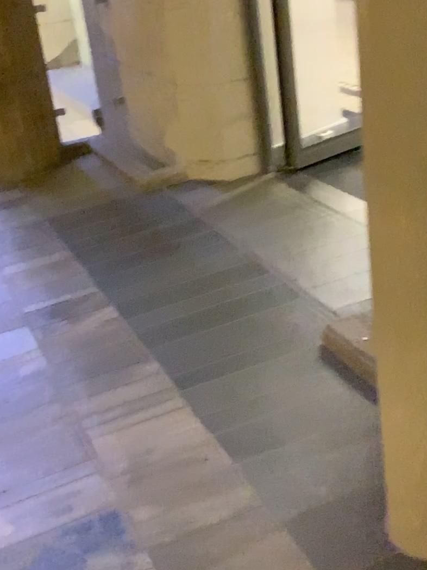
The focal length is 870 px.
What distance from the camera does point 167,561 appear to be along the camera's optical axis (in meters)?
2.01

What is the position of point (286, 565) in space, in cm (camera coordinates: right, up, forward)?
(16, -61, 195)

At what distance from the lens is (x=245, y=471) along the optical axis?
2.26 metres

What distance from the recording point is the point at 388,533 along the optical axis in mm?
1940

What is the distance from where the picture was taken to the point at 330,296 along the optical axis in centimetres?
306

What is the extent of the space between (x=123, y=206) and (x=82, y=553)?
2383 mm

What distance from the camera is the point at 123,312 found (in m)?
3.15

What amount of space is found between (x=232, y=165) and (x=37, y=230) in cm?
103

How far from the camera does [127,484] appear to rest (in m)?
2.27

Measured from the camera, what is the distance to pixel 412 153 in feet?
5.05

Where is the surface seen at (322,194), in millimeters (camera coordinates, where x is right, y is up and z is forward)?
(508, 421, 4022)

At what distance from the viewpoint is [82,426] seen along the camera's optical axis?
2537 millimetres

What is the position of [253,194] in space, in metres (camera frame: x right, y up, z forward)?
(0.19, 0.43, 4.13)

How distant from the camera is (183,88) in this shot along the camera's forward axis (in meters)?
4.32
